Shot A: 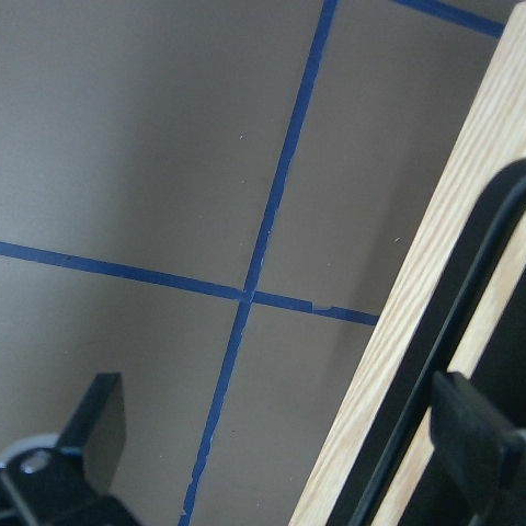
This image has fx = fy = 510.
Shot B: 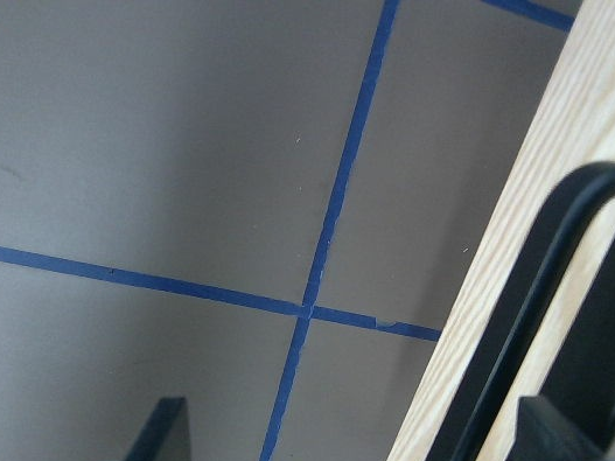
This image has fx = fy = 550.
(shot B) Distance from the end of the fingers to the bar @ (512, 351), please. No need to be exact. ~5 centimetres.
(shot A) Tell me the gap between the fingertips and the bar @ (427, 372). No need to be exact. ~5 centimetres.
